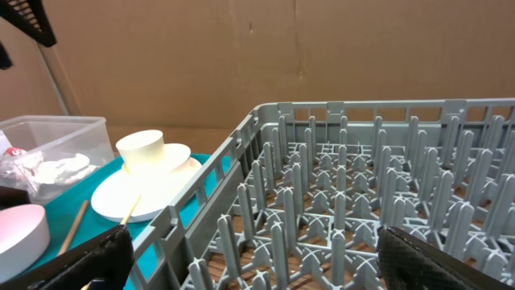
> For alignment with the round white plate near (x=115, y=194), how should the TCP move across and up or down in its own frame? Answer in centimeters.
left 22.9, down 17.9
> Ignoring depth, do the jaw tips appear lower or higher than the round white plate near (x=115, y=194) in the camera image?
Lower
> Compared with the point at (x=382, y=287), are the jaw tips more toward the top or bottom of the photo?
Top
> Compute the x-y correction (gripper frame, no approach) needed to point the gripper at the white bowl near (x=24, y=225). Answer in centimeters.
left 30.3, down 16.7
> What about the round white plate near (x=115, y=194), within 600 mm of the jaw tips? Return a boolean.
True
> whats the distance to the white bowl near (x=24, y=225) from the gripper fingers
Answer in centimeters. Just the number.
39.4
